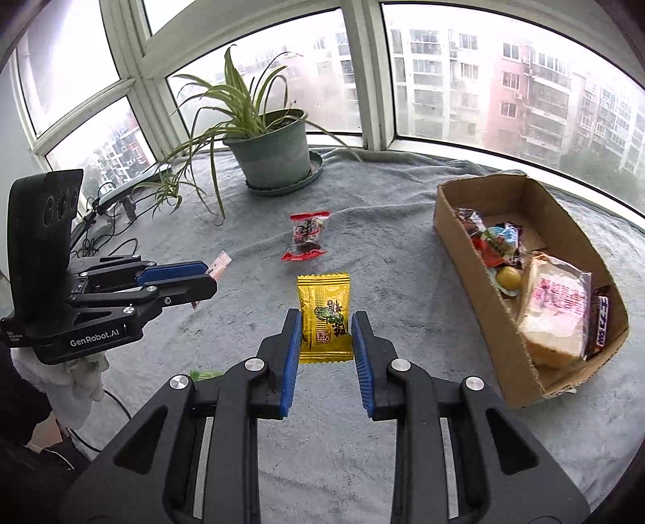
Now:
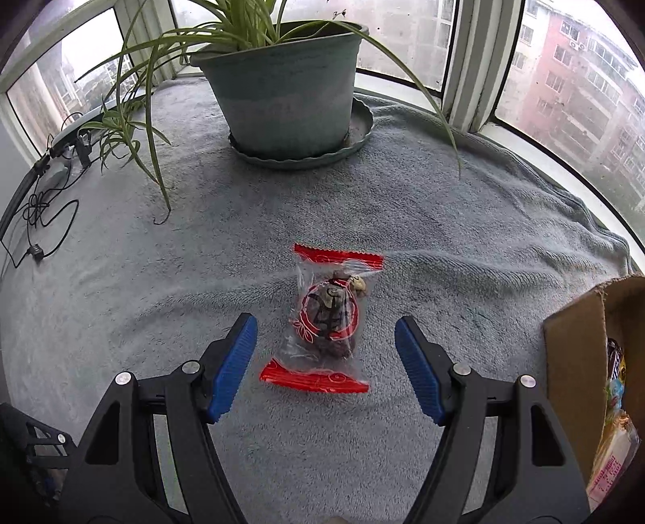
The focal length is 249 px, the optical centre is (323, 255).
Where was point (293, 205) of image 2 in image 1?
[287, 208]
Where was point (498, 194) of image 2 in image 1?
[399, 177]
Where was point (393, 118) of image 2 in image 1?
[335, 157]
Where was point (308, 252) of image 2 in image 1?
[296, 217]
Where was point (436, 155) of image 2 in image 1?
[360, 169]
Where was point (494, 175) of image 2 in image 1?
[397, 169]
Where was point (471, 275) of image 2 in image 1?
[376, 211]
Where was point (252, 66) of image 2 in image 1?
[258, 144]
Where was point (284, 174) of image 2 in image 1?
[280, 197]
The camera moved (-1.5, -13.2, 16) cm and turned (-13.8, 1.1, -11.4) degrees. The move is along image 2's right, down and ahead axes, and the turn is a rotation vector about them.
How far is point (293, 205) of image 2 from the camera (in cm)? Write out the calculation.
In image 1: (287, 208)
Lens distortion: small
Corrected for the turn = (287, 208) rotated by (13.8, -1.1, 11.4) degrees = (296, 134)
Parallax in y = 134 - 205 = -71 px
Pixels from centre = 134 - 255 = -121 px
Depth = (focal length × move down - pixels from centre × move ahead) / parallax = (249 × (-13.2) - (-121) × 16) / (-71) = (-3286.8 - (-1936)) / (-71) = -1350.8 / (-71) = 19.0 cm
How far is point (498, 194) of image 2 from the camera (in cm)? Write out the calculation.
In image 1: (399, 177)
Lens distortion: too large to triangulate
Depth by eye ≈ 18.6 cm
